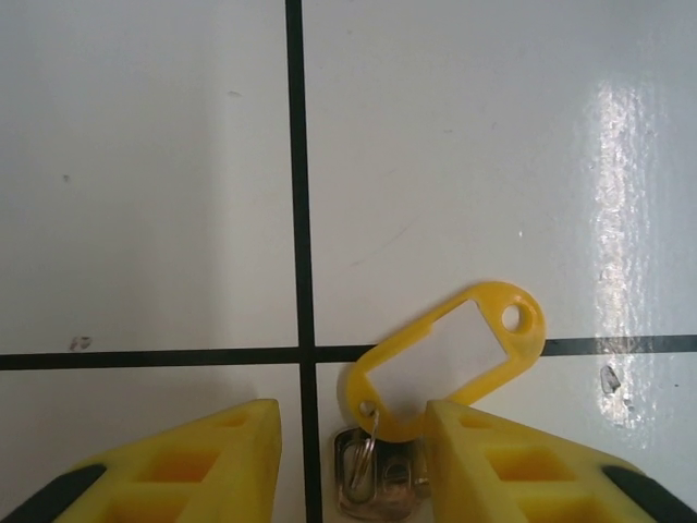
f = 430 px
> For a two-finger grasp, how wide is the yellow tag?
approx. 2.2 cm
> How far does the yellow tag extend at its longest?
approx. 4.9 cm
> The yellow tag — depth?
approx. 9.9 cm
